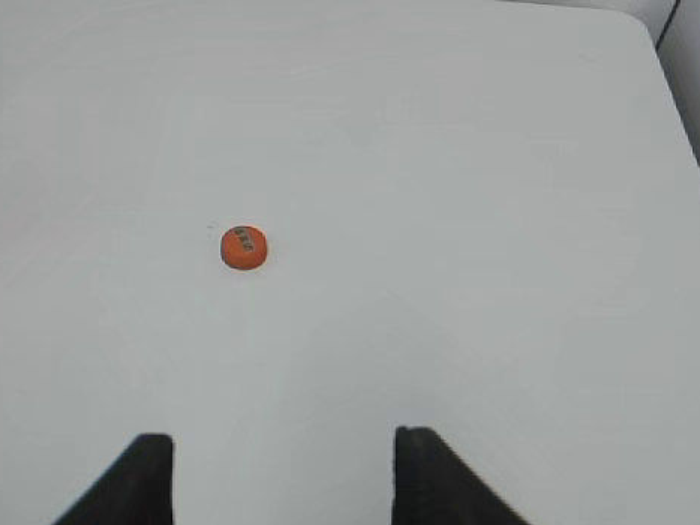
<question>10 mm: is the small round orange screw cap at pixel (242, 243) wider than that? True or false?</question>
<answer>True.</answer>
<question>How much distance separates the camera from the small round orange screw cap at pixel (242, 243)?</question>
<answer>46.1 cm.</answer>
